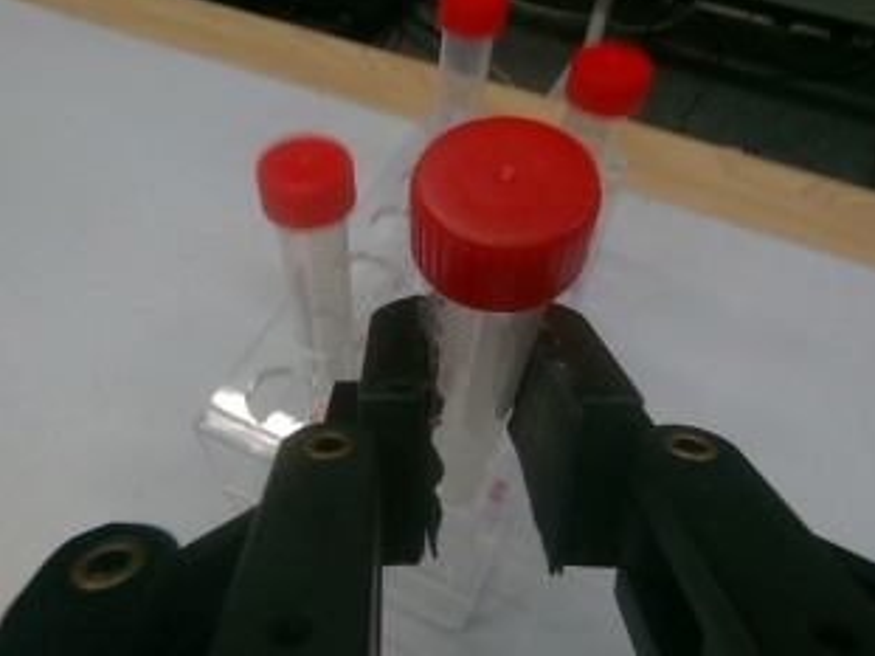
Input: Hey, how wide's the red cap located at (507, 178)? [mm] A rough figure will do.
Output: 16 millimeters
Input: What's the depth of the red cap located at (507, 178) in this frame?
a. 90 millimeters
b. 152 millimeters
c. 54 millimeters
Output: c. 54 millimeters
